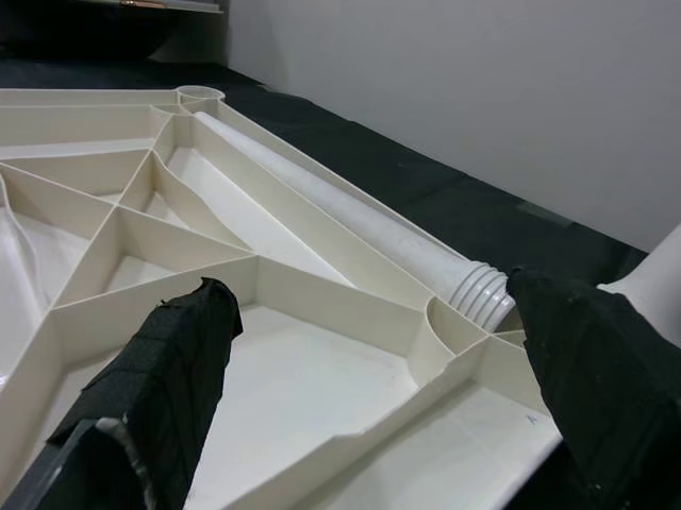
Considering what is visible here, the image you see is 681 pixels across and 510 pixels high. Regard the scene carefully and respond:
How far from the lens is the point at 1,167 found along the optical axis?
0.905 ft

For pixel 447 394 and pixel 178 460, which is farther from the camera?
pixel 447 394

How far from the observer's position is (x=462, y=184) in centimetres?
50.9

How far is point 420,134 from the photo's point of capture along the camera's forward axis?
22.44 inches

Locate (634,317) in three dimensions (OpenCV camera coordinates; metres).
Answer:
(0.049, 0.011, 0.072)

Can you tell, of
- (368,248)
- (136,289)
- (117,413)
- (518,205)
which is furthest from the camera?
(518,205)

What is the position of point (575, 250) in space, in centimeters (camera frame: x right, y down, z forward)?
(22.9, -0.5, 41.9)

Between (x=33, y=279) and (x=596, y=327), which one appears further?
(x=33, y=279)

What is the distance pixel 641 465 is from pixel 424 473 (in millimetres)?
130

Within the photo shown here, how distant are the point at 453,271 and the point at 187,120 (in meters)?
0.309

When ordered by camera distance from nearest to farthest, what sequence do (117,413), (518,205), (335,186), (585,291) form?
(117,413)
(585,291)
(335,186)
(518,205)

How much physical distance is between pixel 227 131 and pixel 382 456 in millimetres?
326

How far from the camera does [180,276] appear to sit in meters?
0.230

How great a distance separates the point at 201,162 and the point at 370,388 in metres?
0.275

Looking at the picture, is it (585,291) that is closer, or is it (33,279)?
(585,291)

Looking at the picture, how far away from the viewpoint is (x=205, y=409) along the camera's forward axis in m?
0.081

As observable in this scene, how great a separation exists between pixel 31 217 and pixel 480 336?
11.43 inches

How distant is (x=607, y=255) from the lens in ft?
1.388

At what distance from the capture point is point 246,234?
1.027ft

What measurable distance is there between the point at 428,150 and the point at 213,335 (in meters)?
0.526

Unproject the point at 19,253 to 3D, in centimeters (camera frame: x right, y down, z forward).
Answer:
(-18.9, -0.1, 25.1)

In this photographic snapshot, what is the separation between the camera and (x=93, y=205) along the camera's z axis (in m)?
0.271

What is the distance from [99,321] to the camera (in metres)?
0.209
